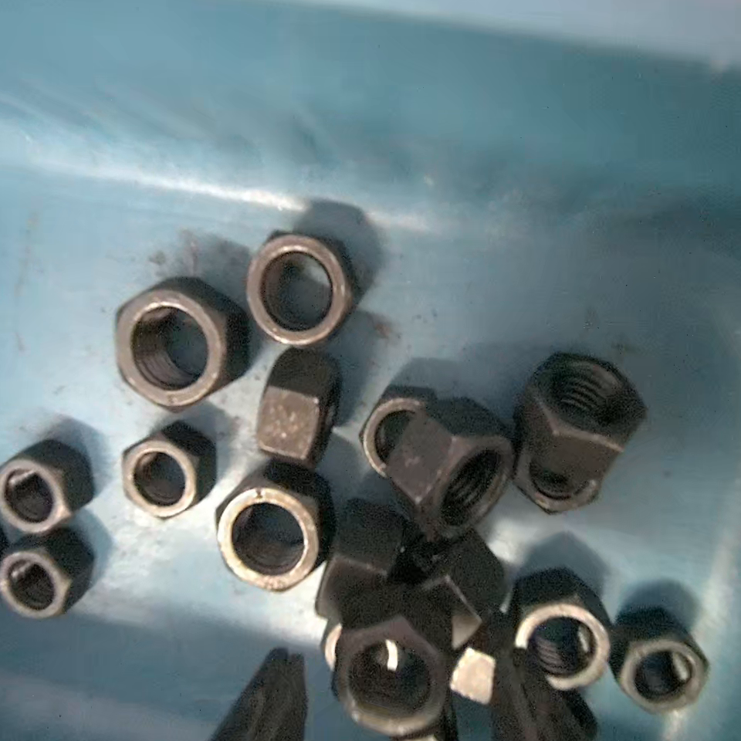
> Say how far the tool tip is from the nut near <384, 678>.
0.3 cm.
